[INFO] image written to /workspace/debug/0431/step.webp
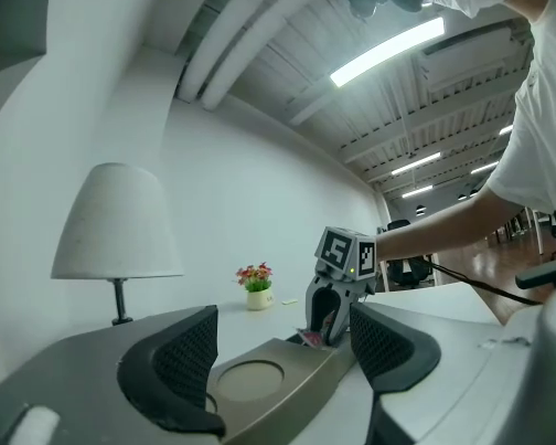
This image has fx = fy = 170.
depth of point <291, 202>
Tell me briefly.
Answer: Relative to the camera, point <291, 202> sits at a depth of 1.78 m.
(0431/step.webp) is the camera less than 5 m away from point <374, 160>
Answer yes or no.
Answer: yes
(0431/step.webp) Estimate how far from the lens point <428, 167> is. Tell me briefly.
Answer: Point <428, 167> appears at a camera distance of 3.17 m.
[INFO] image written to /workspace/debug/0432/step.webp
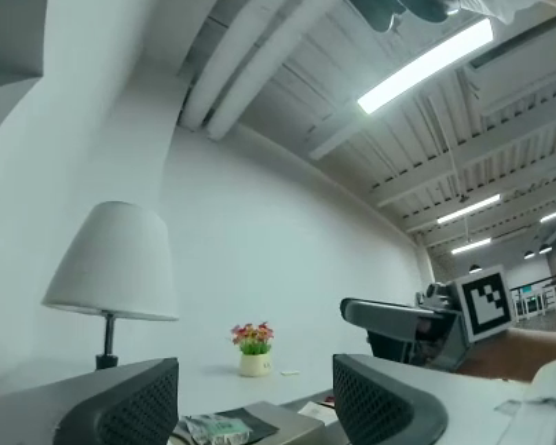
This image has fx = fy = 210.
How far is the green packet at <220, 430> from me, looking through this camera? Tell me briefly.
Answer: The green packet at <220, 430> appears at a camera distance of 0.16 m.
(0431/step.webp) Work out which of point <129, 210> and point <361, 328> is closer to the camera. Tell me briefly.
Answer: Point <129, 210> and point <361, 328> differ in depth, and the closer of them is point <361, 328>.
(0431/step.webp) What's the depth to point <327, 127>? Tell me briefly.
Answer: Measured from the camera, point <327, 127> is 2.43 m away.
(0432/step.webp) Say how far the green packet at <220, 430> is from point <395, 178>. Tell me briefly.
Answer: The Euclidean distance from the green packet at <220, 430> to point <395, 178> measures 3.46 m.
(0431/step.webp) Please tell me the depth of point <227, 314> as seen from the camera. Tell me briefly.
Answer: Point <227, 314> lies at roughly 0.64 m from the camera.
